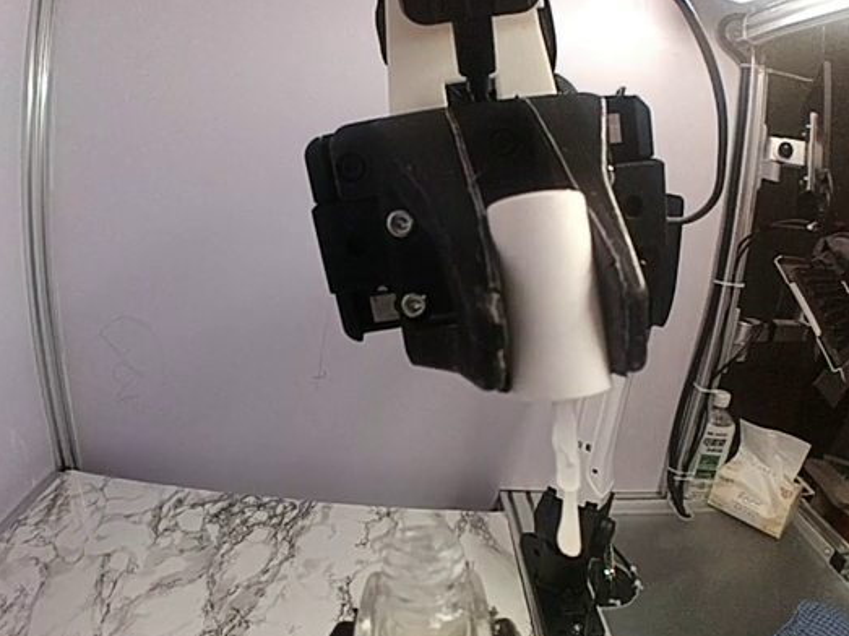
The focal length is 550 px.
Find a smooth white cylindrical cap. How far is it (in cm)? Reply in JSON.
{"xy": [541, 227], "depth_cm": 7.6}
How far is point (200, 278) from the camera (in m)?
0.715
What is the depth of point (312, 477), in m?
0.821
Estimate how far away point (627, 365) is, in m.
0.079
